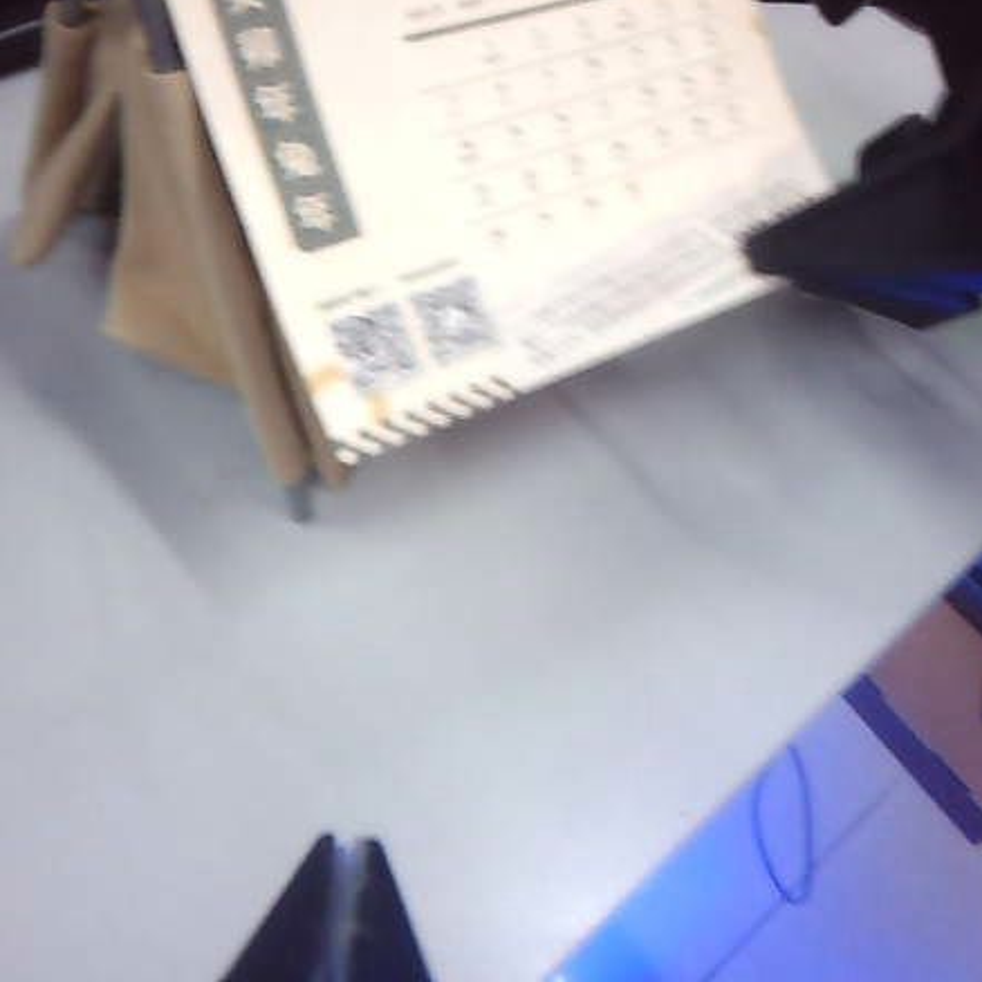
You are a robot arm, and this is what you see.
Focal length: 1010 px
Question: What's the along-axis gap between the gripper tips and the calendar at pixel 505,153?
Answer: 19.9cm

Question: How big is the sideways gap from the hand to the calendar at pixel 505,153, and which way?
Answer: Right: 2.2cm

